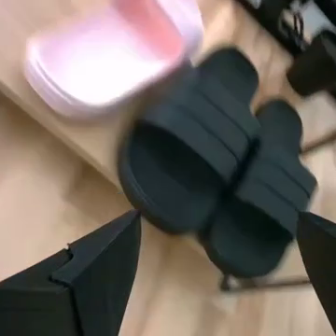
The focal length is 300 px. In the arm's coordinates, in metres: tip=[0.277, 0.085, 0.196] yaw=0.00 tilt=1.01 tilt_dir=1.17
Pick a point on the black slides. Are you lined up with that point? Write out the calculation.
Black slides: pixel (214, 168)
Spot straight below the gripper: (84, 298)
Gap right in the image: about 0.066 m
Gap up in the image: about 0.095 m
Image right, in the arm's axes = (cos(yaw), sin(yaw)) = (cos(0.00), sin(0.00)) = (1.000, 0.000)
Image up, in the arm's axes = (-sin(yaw), cos(yaw)) = (0.000, 1.000)
Move = gap right * image right + gap up * image up = 0.066 * (1.000, 0.000) + 0.095 * (0.000, 1.000) = (0.066, 0.095) m
New position = tip + move = (0.277, 0.085) + (0.066, 0.095) = (0.343, 0.180) m
Length of the move = sqrt(0.066^2 + 0.095^2) = 0.116 m
Lined up (within 0.02 m)? 0.116 >= 0.02, so no
